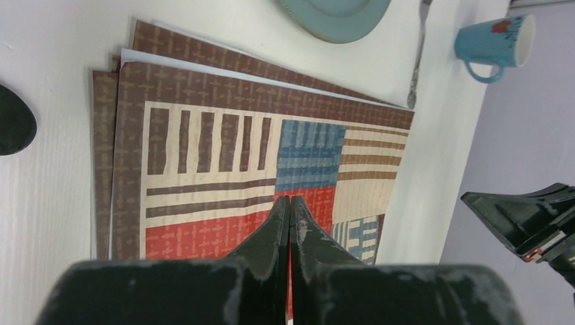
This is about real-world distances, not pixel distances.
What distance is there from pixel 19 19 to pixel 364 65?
0.345 metres

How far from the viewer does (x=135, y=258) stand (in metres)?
0.266

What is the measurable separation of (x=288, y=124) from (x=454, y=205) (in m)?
0.593

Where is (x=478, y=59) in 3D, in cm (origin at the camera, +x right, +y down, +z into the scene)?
(33.7, -18.2, 53.9)

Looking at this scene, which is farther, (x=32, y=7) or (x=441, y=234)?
(x=441, y=234)

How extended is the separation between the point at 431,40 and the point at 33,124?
0.531 meters

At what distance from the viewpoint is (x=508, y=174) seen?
739 mm

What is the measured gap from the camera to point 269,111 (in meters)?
0.322

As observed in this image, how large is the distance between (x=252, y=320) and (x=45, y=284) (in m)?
0.264

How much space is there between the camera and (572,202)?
34.1cm

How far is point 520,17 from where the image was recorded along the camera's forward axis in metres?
0.488

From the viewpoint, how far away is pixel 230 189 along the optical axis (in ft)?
1.024

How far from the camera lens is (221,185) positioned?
1.002ft

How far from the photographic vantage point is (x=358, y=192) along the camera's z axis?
460mm

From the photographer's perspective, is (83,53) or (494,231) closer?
(83,53)

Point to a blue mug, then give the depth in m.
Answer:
(493,45), 0.504 m

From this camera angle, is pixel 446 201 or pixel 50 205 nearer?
pixel 50 205

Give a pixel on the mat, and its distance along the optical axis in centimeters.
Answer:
(222, 167), 30.2 centimeters

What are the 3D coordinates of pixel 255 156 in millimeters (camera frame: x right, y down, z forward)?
(-33, -6, 324)
